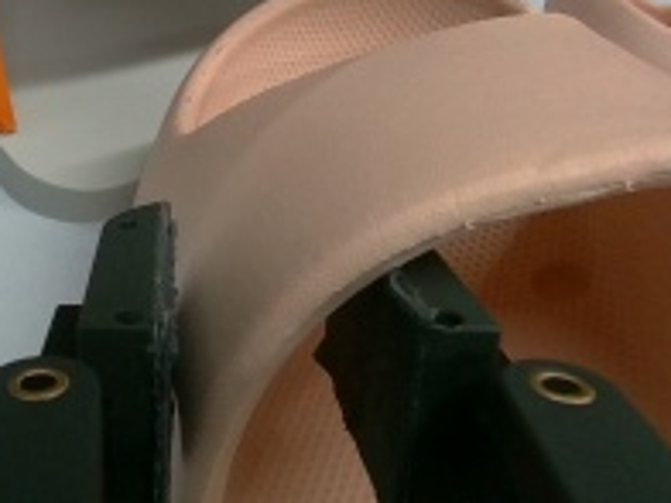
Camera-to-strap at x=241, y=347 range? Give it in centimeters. ~8.2 cm
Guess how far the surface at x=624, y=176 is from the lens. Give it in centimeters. ~8.4 cm
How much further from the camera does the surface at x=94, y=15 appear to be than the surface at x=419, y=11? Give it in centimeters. ~6.7 cm
